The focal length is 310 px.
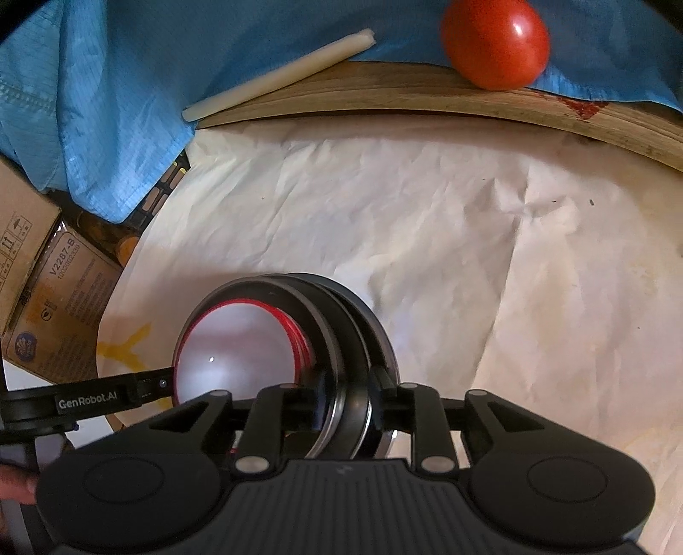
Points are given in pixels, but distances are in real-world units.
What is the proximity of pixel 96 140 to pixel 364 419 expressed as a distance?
390mm

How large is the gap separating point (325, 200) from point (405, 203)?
7.4cm

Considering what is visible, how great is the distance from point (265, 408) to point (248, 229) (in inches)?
9.87

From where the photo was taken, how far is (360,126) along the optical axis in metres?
0.273

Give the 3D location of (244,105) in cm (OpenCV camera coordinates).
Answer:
(-10.6, -20.3, 27.7)

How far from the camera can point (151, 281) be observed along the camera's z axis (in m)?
0.327

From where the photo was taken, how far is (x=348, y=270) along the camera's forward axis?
9.25 inches

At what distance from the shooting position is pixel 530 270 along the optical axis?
179mm

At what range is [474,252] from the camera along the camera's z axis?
0.200 meters

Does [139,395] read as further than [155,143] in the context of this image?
No

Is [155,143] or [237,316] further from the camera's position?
[155,143]

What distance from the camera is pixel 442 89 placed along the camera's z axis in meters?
0.177

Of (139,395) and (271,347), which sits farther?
(139,395)

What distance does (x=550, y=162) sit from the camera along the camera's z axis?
187 mm

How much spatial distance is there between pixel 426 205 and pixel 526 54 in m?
0.136

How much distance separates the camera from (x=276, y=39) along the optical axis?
0.229 m

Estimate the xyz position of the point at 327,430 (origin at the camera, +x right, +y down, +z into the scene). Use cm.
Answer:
(-0.8, 5.8, 12.8)

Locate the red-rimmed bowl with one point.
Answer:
(234, 349)
